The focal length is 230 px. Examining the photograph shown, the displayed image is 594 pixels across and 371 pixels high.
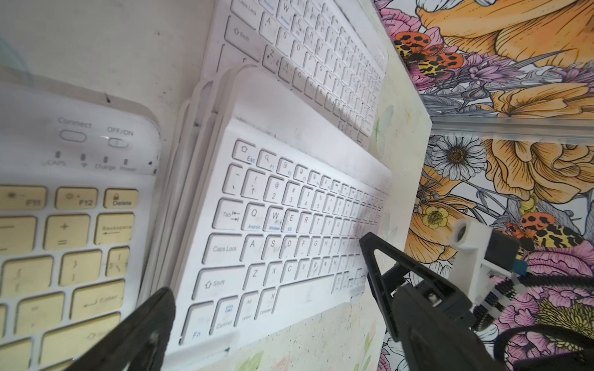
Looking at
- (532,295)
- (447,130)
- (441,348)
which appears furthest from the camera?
(447,130)

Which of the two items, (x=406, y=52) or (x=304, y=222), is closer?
(x=304, y=222)

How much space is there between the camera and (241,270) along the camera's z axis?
0.13 metres

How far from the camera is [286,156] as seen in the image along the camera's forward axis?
5.55 inches

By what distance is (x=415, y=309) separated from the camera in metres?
0.09

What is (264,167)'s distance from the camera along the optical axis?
13.0 centimetres

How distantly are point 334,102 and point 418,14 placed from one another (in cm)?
19.9

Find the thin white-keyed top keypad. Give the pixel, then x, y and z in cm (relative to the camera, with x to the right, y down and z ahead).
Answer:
(286, 229), at (-0.7, 2.8, 15.8)

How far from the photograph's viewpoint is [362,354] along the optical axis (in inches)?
19.49

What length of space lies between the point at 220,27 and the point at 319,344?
1.199 feet

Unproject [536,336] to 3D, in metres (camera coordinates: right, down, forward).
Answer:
(0.509, 0.299, 0.524)

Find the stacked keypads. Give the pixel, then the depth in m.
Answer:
(199, 117), 0.117 m

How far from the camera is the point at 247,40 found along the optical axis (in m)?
0.15

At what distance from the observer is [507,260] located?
0.24m

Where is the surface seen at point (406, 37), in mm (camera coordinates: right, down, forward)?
(174, -220, 356)

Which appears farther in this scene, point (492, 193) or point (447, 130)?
point (447, 130)

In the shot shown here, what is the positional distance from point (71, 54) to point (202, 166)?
6.8 centimetres

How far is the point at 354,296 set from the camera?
0.28 meters

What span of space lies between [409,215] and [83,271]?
61.0 cm

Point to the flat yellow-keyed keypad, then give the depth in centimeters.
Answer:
(50, 244), 9.6 centimeters
